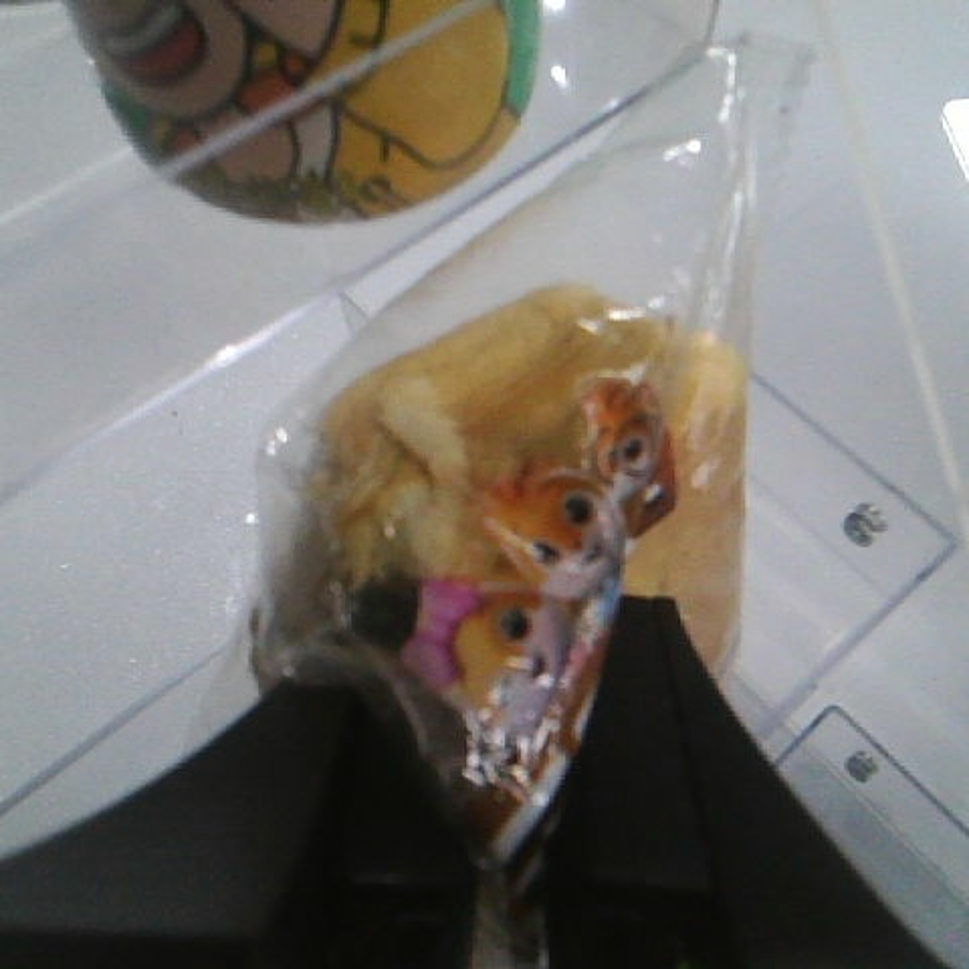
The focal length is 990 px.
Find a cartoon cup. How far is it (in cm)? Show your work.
Position in the image: (289, 110)
Edge pixels: (114, 111), (521, 111)
Size in pixels = 521 - 114 = 407 px
Actual size ≈ 5.4 cm
Depth = focal length * actual size / size in pixels = 990 * 5.4 / 407 = 13.1 cm
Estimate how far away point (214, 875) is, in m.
0.066
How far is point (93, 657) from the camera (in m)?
0.304
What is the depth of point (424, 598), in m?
0.089
